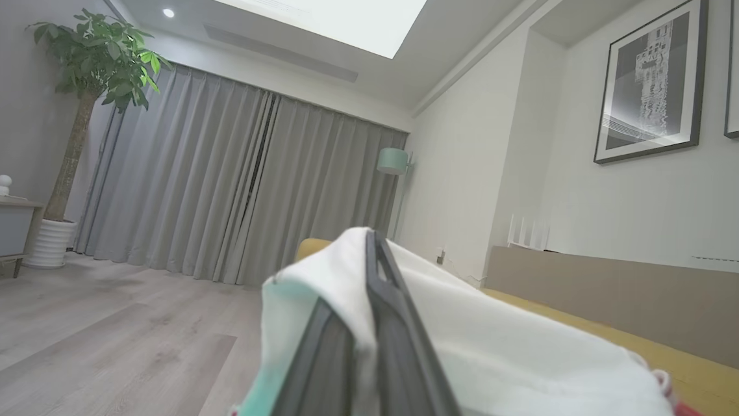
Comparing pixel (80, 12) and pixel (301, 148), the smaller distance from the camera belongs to pixel (80, 12).
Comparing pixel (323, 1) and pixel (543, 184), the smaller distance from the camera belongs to pixel (543, 184).
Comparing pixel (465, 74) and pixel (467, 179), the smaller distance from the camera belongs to pixel (467, 179).
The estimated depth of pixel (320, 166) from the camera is 11.2 ft.
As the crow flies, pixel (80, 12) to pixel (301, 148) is 6.6 ft.
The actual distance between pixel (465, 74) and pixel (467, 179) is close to 3.3 ft.
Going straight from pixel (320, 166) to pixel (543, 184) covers 7.3 ft.
